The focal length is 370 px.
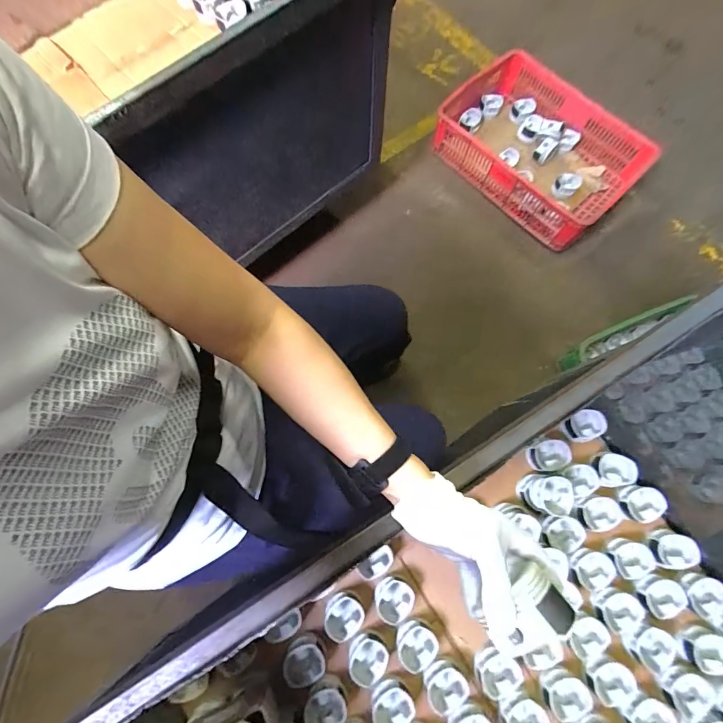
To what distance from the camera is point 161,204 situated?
27.0cm

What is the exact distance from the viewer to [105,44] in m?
0.851

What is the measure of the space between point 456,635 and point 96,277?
0.866 metres

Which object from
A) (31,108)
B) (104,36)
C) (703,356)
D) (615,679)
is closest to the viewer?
(31,108)

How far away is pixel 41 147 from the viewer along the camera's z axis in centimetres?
19.0

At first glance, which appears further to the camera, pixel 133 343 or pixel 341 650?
pixel 341 650

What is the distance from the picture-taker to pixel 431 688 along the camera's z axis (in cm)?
71.6

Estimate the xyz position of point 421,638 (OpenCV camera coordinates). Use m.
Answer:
(0.117, 0.541, 0.722)

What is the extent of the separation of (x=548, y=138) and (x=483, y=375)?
0.836 meters

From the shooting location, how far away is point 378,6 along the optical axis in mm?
565

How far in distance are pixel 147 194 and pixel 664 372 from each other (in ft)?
4.255

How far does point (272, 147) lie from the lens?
2.267 feet

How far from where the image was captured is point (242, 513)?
39.8 cm

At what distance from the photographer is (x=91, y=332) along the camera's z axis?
225 mm

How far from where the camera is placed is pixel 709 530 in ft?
3.020

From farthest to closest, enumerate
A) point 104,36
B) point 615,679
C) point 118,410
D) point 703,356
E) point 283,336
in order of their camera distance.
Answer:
point 703,356
point 104,36
point 615,679
point 283,336
point 118,410

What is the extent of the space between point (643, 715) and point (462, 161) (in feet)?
4.840

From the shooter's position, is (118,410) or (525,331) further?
(525,331)

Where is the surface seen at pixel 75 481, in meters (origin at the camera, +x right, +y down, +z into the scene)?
(-0.168, 0.071, 0.218)

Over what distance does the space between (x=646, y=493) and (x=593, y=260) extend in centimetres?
78.8

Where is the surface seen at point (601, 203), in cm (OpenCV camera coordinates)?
(81.2, -53.4, 125.3)

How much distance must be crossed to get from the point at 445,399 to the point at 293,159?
2.853 ft

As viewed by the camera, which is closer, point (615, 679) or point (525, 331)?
point (615, 679)
